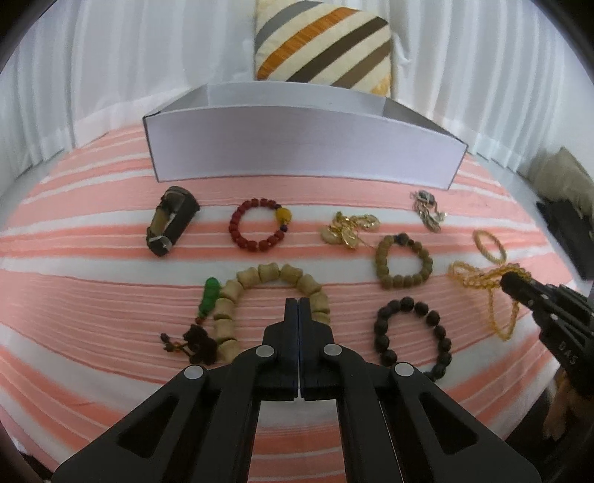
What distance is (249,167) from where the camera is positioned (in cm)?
28.4

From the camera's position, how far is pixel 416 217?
26.8 cm

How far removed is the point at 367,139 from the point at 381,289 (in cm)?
19.8

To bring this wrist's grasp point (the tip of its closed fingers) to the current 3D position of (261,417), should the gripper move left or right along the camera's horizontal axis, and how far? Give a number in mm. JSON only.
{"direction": "left", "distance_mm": 20}

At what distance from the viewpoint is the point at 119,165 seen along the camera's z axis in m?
0.311

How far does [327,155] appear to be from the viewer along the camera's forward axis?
0.284 metres

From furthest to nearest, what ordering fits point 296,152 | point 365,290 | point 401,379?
point 296,152 → point 365,290 → point 401,379

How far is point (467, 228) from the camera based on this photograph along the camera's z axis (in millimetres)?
269

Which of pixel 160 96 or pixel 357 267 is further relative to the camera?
pixel 160 96

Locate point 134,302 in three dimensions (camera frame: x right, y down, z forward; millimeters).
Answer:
(-132, 46, 151)

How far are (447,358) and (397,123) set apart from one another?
0.908 feet

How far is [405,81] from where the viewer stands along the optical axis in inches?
19.50

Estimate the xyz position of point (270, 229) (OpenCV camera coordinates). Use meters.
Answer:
(-0.024, -0.016, 0.224)

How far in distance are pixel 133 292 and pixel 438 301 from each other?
0.272 meters

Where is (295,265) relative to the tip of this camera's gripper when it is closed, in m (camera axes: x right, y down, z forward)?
(0.001, -0.018, 0.065)

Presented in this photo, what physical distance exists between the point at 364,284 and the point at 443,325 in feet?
0.277

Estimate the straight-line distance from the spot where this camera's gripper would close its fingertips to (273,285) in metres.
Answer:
0.052

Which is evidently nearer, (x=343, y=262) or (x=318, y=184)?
(x=343, y=262)

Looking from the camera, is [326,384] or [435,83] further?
[435,83]

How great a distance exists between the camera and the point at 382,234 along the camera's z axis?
0.237m

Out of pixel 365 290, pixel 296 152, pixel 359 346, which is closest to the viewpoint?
pixel 359 346

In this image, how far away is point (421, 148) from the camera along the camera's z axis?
0.281 meters

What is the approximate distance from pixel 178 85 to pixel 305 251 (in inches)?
23.37

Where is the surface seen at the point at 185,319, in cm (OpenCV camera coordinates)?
(-8.1, 5.4, 15.0)

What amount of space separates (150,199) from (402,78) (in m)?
0.706

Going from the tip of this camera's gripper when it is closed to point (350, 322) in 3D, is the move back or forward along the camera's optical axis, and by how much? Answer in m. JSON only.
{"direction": "forward", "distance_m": 0.032}

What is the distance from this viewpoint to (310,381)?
6.9 cm
